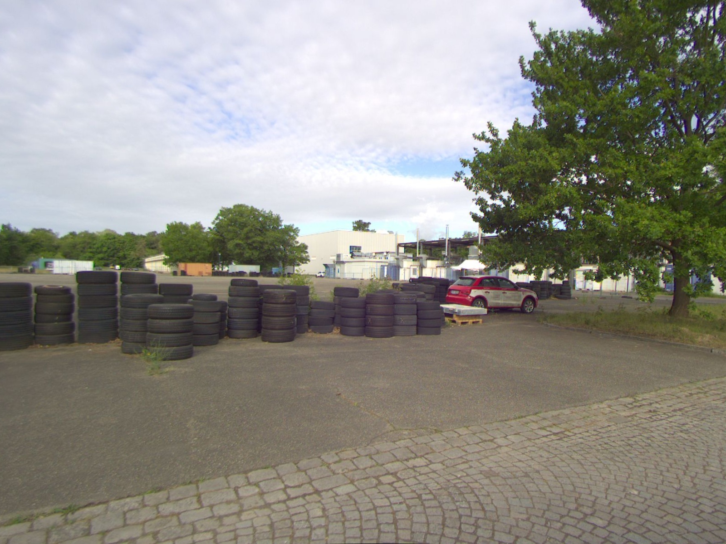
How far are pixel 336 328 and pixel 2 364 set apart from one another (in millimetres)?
6321

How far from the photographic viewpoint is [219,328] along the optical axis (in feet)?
30.8

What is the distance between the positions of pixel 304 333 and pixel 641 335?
8.52m

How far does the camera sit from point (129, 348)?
754 cm

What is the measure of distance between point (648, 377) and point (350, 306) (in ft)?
20.3

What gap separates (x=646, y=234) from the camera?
848 cm

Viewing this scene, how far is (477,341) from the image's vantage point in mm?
9912

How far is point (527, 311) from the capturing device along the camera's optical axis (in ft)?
58.0

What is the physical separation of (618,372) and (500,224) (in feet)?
26.3

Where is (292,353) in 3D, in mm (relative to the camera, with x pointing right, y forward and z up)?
(-1239, 7931, -1385)

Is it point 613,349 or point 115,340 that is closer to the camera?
point 115,340

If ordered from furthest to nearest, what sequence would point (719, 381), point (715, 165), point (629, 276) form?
point (629, 276) > point (715, 165) > point (719, 381)

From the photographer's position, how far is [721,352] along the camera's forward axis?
9509 mm

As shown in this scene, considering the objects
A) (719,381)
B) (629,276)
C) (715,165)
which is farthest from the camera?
(629,276)

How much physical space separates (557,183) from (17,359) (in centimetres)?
1178

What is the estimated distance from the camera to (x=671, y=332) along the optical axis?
10792 millimetres

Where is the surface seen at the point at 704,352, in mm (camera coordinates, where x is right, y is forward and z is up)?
(7476, 9433, -1699)

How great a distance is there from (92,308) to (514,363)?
305 inches

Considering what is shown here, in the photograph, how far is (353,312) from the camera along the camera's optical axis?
35.0ft

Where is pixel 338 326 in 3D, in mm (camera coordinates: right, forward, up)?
(-572, 10769, -1267)

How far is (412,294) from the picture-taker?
12319mm

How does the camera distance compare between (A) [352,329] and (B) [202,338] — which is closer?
(B) [202,338]

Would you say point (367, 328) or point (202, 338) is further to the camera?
point (367, 328)
